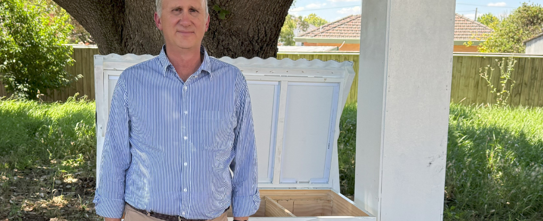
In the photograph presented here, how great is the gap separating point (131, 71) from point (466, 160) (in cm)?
487

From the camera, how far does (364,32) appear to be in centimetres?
286

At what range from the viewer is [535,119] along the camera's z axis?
914 cm

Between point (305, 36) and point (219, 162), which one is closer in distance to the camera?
point (219, 162)

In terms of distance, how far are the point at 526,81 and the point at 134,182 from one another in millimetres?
13272

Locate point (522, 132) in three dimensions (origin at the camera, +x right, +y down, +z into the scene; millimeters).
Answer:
(3739, 328, 7397)

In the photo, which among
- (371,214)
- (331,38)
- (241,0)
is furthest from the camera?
(331,38)

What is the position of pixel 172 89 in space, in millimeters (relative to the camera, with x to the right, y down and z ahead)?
(-372, -79, 1796)

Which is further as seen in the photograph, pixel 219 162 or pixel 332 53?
pixel 332 53

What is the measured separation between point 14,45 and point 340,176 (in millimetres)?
8231

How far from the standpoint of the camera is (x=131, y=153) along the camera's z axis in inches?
72.7

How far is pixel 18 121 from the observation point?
24.1 ft

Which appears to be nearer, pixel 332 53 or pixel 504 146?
pixel 504 146

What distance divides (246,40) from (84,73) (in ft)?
33.5

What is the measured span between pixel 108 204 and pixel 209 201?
0.38 meters

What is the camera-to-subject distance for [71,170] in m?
5.88

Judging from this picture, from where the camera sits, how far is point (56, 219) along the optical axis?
4.50 metres

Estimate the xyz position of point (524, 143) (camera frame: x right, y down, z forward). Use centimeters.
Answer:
(337, 44, 662)

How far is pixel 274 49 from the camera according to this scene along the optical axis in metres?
4.15

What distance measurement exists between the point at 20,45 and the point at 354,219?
10255mm

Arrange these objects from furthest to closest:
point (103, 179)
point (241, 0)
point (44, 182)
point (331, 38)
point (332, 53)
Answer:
point (331, 38), point (332, 53), point (44, 182), point (241, 0), point (103, 179)

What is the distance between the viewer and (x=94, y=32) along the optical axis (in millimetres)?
4179

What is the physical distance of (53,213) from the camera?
458 cm
